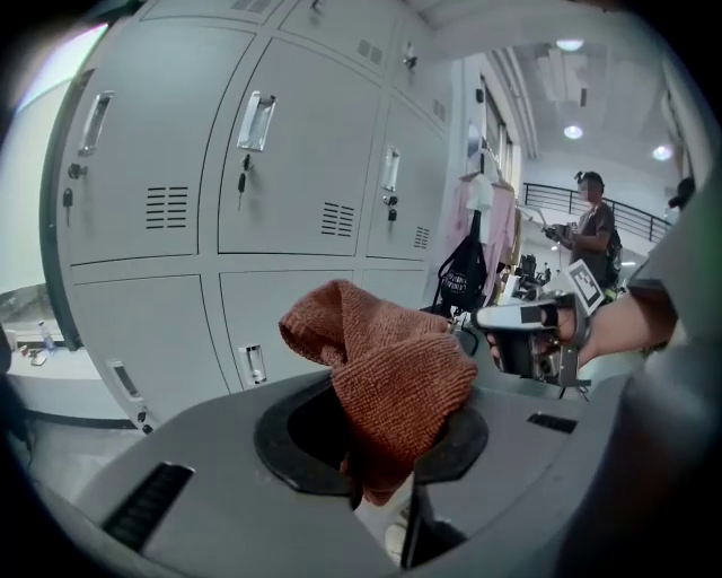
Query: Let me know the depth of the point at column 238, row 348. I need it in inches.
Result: approx. 10.7 inches
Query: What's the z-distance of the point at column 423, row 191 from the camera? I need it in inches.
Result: approx. 17.2 inches
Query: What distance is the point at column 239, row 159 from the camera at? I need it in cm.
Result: approx. 19.2 centimeters
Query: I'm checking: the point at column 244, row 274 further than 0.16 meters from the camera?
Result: yes
